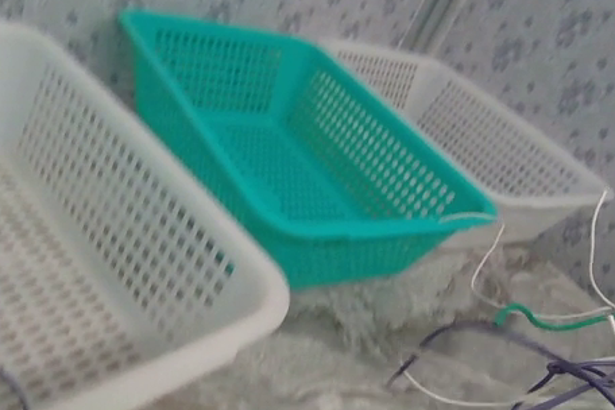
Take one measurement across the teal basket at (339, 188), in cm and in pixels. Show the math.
Physical span ~ 35.9 cm
Edges: (162, 15), (410, 263)
Apparent span = sqrt((410 - 162)**2 + (263 - 15)**2) = 351 px
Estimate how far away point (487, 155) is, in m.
0.741
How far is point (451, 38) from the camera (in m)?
0.808
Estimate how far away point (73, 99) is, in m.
0.401
